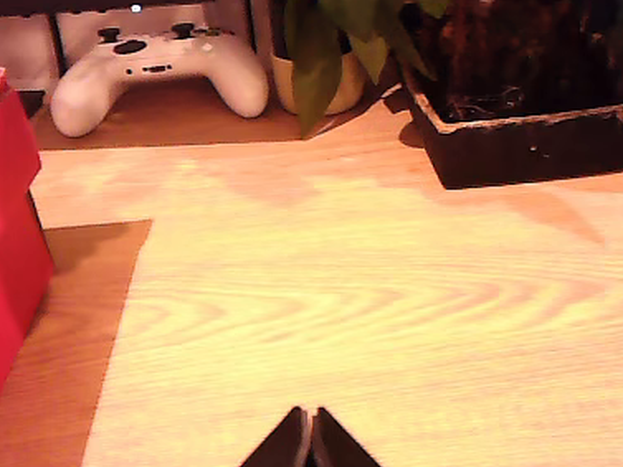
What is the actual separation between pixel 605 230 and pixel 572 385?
0.388ft

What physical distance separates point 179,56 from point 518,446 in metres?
0.382

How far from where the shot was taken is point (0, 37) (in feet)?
1.948

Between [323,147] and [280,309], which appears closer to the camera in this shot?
[280,309]

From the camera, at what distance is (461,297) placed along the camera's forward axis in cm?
36.0

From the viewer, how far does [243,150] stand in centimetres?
51.0

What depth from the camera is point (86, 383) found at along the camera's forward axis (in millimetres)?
333

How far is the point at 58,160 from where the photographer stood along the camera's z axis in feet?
1.707

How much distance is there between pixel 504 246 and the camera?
391 mm

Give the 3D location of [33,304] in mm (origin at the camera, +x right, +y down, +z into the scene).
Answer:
(-139, 36, 375)

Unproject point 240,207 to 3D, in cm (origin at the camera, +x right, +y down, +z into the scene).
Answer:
(-4.2, -1.6, 44.9)

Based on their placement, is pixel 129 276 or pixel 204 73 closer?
pixel 129 276

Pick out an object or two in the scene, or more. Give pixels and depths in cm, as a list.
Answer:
- white game controller (159, 73): 55.6 cm
- dark square pot (536, 126): 41.3 cm

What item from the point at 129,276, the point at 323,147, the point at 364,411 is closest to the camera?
the point at 364,411

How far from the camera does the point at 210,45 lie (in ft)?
1.801

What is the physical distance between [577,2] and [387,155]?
140mm

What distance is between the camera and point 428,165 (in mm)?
470

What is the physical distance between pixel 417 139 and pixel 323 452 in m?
0.409
